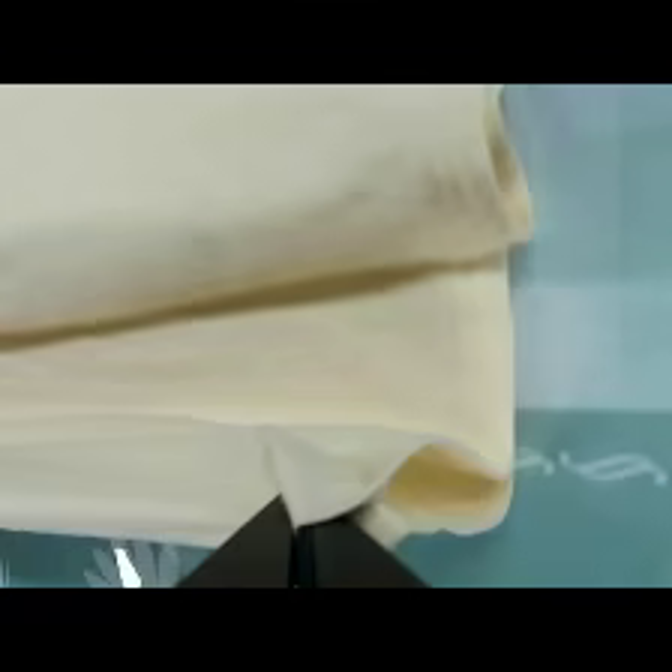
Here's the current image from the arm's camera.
Has the spot at pixel 520,565 got more than 0.42 m of space between it and the camera?
a. No
b. Yes
a
What's the range from the camera to the spot at pixel 619,361?
a. 0.230 m
b. 0.115 m
a
Taking depth into account, what's the distance between the spot at pixel 517,253 and the spot at pixel 520,565?
a. 0.121 m
b. 0.275 m
c. 0.182 m
a
